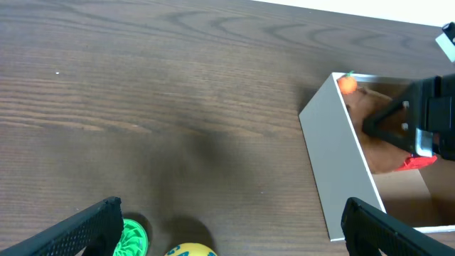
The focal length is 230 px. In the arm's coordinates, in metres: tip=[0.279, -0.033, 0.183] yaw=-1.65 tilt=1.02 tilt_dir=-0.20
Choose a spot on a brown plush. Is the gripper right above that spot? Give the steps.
Brown plush: at (386, 157)
Going straight down, the gripper lands at: (199, 243)
Offset right in the picture ≈ 0.210 m
Offset up in the picture ≈ 0.091 m
Picture right, in the arm's axes = (cos(yaw), sin(yaw)) = (cos(-1.65), sin(-1.65)) = (-0.079, -0.997)
Picture up, in the arm's axes = (-sin(yaw), cos(yaw)) = (0.997, -0.079)
Move = offset right · picture right + offset up · picture up = 0.210 · (-0.079, -0.997) + 0.091 · (0.997, -0.079) = (0.074, -0.217) m
New position = tip + move = (0.279, -0.033) + (0.074, -0.217) = (0.353, -0.250) m
Length of the move = √(0.074² + (-0.217)²) = 0.229 m
Lined up (within 0.02 m)? 0.229 ≥ 0.02, so no
